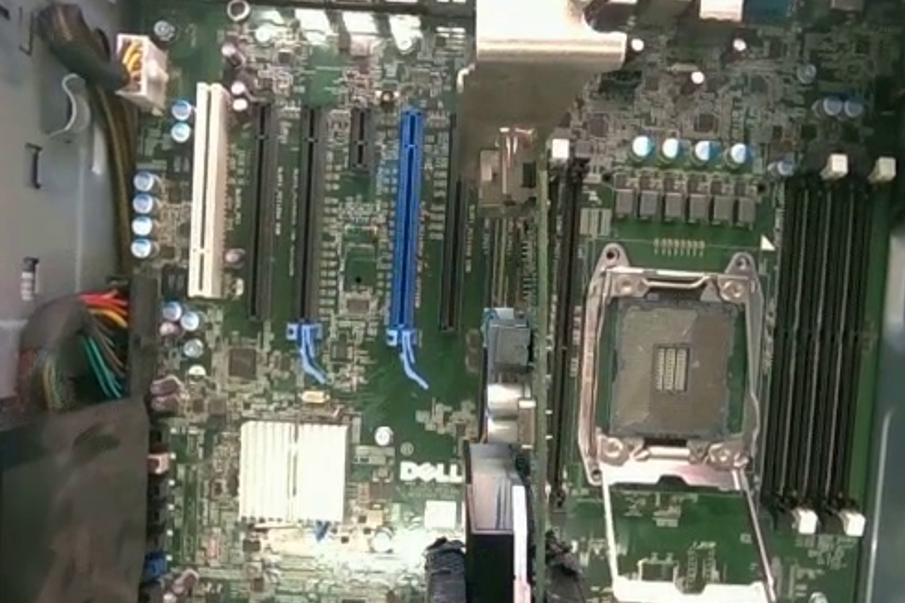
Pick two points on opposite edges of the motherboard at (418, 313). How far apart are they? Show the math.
Real size ≈ 30.2 cm
Endpoints: (163, 312), (875, 316)
Size in pixels = √((875 − 163)² + (316 − 312)²) = 712 px
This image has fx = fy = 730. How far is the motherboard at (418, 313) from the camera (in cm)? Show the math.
Distance = focal length × real size / size in pixels = 730 × 30.2 / 712 = 31.0 cm
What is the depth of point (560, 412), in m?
0.31
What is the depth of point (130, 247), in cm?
30.0
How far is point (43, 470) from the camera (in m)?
0.22
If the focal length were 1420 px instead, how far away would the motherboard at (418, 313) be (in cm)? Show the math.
Distance = focal length × real size / size in pixels = 1420 × 30.2 / 712 = 60.2 cm
